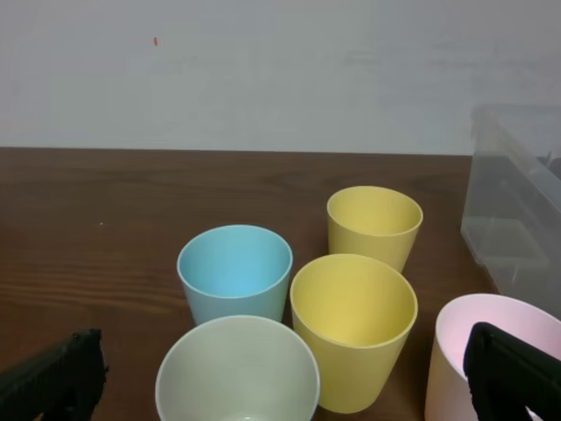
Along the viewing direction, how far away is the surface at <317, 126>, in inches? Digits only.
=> 23.0
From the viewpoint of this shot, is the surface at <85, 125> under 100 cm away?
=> Yes
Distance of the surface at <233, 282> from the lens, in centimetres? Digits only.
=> 30.3
